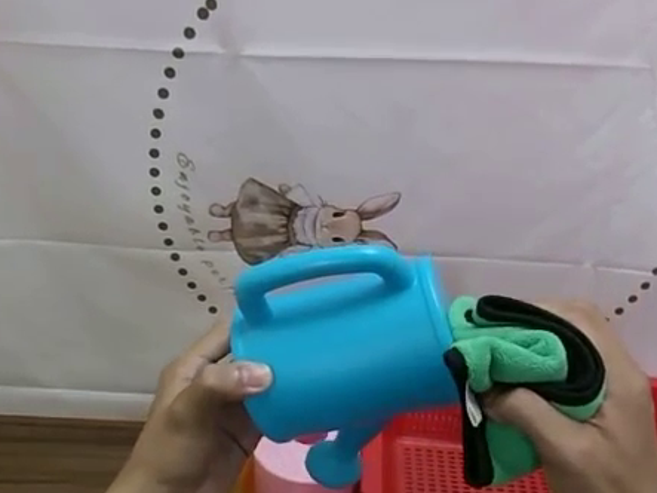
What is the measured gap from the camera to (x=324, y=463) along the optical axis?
479 mm

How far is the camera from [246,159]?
0.627m

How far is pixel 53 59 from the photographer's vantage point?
1.898 feet

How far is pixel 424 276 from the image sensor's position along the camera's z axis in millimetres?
380

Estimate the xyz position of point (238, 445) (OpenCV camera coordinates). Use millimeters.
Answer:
(-58, 141, 447)

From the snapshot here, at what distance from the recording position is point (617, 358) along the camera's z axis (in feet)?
1.151

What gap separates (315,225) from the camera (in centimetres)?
66.1

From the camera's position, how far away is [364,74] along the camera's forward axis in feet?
1.972

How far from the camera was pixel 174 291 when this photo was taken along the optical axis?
0.706 metres

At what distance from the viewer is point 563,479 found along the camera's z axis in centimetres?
33.5

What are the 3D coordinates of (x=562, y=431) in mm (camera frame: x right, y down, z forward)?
(111, 98, 333)

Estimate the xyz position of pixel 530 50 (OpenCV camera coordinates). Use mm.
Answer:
(160, -169, 594)
